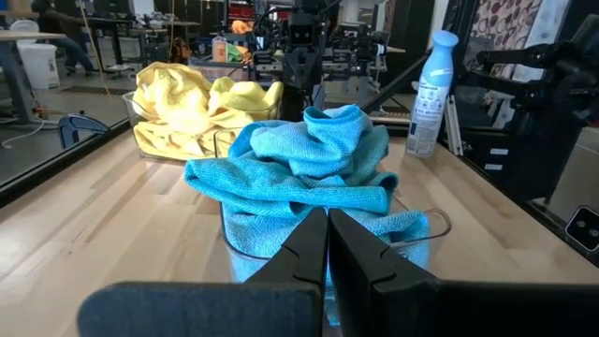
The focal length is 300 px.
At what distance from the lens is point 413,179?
0.540 m

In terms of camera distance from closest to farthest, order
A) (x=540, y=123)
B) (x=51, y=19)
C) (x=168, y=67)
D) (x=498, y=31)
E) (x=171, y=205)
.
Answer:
(x=171, y=205), (x=168, y=67), (x=540, y=123), (x=498, y=31), (x=51, y=19)

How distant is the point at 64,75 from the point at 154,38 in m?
1.388

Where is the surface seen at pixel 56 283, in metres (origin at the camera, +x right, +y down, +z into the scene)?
(-0.230, 0.105, 0.282)

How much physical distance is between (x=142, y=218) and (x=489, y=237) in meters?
0.448

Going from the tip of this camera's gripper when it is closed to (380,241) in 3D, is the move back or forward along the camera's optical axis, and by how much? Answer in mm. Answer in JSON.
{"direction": "back", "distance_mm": 32}

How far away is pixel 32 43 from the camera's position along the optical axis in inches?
147.98

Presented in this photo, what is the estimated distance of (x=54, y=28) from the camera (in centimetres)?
396.3

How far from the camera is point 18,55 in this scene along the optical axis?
10.828 ft

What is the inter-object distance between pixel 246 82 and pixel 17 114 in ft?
13.138

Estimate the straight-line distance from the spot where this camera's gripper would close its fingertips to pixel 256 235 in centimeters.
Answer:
10.7

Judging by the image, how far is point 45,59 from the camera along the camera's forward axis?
12.443 feet

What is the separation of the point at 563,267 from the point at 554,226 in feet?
0.300

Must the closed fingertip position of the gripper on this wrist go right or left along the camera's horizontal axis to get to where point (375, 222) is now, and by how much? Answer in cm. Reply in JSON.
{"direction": "right", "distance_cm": 4.0}

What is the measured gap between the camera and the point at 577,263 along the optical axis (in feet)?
1.178

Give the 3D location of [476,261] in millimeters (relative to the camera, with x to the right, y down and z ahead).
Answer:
(204, 105, 350)

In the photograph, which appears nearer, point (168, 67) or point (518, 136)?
point (168, 67)

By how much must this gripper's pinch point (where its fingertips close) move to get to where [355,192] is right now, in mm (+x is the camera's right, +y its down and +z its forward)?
(28, -4, 110)

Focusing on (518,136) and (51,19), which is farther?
(51,19)

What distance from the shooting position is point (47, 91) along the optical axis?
3924 mm

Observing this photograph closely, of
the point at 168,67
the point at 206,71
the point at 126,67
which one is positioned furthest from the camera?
the point at 126,67

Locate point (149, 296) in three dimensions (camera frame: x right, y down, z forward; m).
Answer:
(-0.017, 0.014, 0.034)

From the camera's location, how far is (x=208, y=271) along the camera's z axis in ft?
1.015

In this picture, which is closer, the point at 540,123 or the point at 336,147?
the point at 336,147

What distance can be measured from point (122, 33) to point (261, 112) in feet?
16.576

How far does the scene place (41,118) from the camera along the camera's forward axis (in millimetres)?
3326

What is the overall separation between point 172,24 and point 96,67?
1.311 metres
